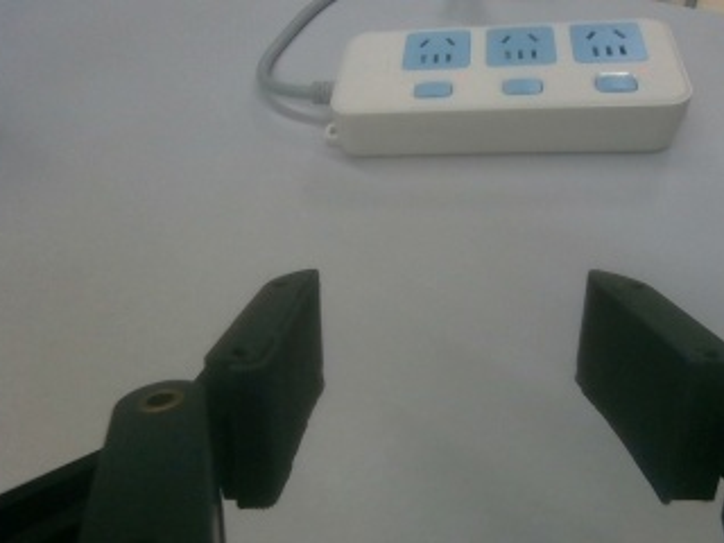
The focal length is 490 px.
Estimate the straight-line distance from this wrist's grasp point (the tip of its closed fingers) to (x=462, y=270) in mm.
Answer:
99

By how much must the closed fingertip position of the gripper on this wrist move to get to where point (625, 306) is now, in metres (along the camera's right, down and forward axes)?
(0.026, -0.002, -0.029)

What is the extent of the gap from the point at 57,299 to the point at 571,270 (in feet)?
0.756

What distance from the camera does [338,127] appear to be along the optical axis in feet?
0.795

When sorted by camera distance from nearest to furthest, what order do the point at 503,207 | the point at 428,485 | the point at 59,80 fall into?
the point at 428,485, the point at 503,207, the point at 59,80

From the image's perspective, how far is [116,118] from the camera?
0.314m

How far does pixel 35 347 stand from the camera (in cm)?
22.5

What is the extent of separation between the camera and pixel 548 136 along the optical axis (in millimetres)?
224

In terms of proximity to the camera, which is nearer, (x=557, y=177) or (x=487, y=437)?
(x=487, y=437)

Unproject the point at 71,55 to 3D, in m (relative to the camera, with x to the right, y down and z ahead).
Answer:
(-0.205, -0.153, 0.367)

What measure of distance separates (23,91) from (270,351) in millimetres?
371

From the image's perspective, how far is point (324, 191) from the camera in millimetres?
248

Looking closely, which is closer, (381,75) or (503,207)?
(503,207)

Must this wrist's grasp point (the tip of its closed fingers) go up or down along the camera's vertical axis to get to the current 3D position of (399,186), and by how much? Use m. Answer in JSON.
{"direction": "up", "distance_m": 0.050}

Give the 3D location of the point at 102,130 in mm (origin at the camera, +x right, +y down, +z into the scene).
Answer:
(-154, -85, 309)

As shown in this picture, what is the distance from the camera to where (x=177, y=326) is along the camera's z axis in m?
0.217

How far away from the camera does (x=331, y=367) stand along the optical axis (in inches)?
7.58

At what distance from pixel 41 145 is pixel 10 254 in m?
0.084

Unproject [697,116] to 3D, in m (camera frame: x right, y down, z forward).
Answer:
(0.170, -0.079, 0.232)

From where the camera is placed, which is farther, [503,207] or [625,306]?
[503,207]

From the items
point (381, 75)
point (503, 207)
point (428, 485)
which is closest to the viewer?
point (428, 485)

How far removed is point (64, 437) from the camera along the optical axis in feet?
0.648

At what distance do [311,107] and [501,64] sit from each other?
111mm

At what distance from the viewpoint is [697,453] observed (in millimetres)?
67

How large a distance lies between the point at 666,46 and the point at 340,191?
0.563ft

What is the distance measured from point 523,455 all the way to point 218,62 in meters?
0.302

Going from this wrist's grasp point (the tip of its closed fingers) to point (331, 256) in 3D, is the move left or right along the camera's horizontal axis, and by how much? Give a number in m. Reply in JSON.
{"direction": "left", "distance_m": 0.033}
